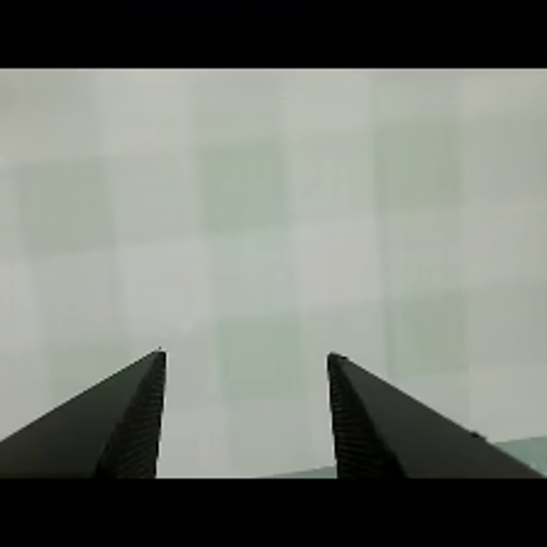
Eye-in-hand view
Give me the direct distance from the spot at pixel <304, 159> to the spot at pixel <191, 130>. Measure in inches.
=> 2 in
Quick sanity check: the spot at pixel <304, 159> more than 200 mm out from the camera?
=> yes
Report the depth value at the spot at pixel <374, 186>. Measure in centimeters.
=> 26 cm
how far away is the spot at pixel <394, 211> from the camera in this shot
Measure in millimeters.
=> 263 mm
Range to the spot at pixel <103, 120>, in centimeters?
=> 25 cm
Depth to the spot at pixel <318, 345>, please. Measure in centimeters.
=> 27 cm
